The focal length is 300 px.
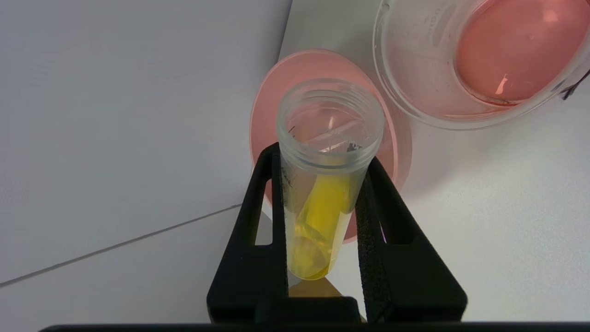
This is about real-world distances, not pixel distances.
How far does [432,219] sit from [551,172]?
0.292ft

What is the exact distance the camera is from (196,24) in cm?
25.9

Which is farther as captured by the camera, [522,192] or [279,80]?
[279,80]

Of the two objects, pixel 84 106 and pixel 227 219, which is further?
pixel 227 219

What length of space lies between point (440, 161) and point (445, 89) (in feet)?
0.185

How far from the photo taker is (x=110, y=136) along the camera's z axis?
261mm

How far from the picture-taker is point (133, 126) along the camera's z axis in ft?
0.884

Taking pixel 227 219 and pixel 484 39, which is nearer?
pixel 484 39

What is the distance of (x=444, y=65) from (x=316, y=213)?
165mm

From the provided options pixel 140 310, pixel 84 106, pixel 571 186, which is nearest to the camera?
pixel 571 186

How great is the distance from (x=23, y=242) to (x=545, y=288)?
413 millimetres

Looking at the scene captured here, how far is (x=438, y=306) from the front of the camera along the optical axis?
6.3 cm

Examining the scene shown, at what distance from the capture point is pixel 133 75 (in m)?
0.247

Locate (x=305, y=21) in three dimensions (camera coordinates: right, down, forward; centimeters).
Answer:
(1.4, -14.6, 30.4)

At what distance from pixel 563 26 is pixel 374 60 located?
12.1cm

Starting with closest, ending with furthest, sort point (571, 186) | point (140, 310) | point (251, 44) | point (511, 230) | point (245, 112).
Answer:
point (571, 186) → point (511, 230) → point (251, 44) → point (245, 112) → point (140, 310)

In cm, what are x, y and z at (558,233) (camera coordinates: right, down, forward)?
(17.4, 4.5, 19.2)

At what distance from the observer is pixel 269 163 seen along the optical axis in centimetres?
11.7

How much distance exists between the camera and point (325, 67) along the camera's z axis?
232mm

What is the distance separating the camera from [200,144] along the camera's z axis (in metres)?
0.332

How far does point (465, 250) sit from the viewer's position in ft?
0.775

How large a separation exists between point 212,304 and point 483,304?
0.253 m

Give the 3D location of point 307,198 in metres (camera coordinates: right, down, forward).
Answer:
(0.006, 0.013, 0.108)
